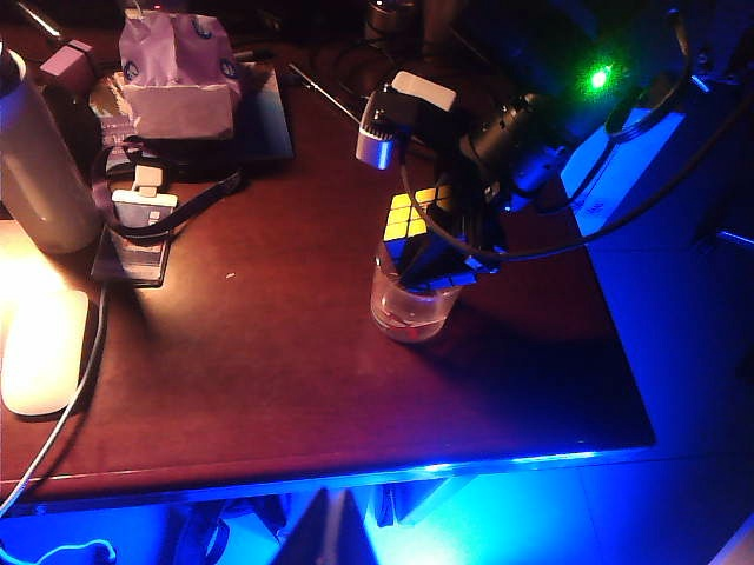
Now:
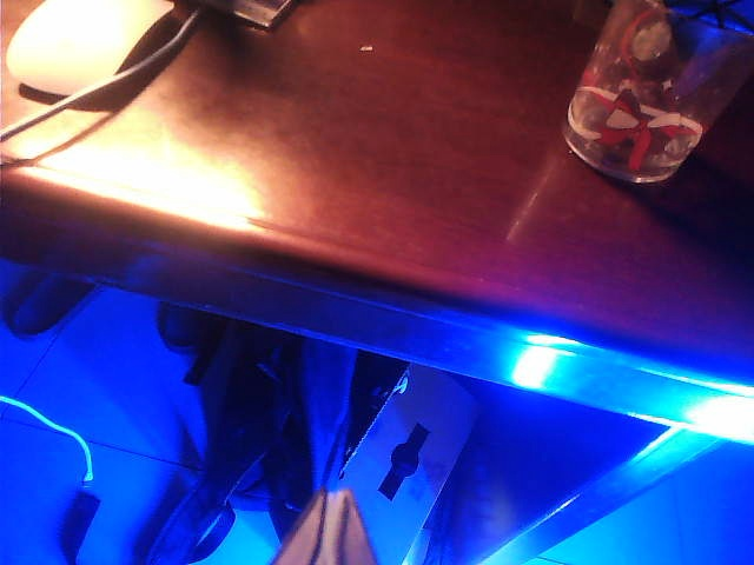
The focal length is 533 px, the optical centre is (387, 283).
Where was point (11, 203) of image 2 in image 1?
[53, 498]
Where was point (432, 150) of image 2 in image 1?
[292, 357]
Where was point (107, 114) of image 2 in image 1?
[82, 414]
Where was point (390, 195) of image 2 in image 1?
[274, 408]
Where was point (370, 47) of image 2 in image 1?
[232, 273]
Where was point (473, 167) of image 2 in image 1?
[319, 362]
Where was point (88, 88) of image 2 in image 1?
[71, 402]
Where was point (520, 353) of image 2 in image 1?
[369, 478]
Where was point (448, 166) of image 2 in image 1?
[304, 368]
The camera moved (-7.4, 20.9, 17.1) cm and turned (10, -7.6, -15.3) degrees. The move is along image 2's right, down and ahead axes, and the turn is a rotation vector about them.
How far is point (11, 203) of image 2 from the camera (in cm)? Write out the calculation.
Same point in image 1: (53, 498)
Lens distortion: small
Corrected for the turn = (53, 498) rotated by (-10, 7.6, 15.3) degrees = (69, 502)
Parallax in y = 502 - 203 = 299 px
Pixels from centre = 502 - 283 = 219 px
Depth = (focal length · move down - pixels from centre · move ahead) / parallax = (533 · 20.9 - 219 · 17.1) / 299 = (11139.7 - 3744.9) / 299 = 7394.8 / 299 = 24.7 cm
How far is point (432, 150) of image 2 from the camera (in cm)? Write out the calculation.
Same point in image 1: (292, 357)
Lens distortion: small
Corrected for the turn = (292, 357) rotated by (-10, 7.6, 15.3) degrees = (332, 433)
Parallax in y = 433 - 150 = 283 px
Pixels from centre = 433 - 283 = 150 px
Depth = (focal length · move down - pixels from centre · move ahead) / parallax = (533 · 20.9 - 150 · 17.1) / 283 = (11139.7 - 2565) / 283 = 8574.7 / 283 = 30.3 cm
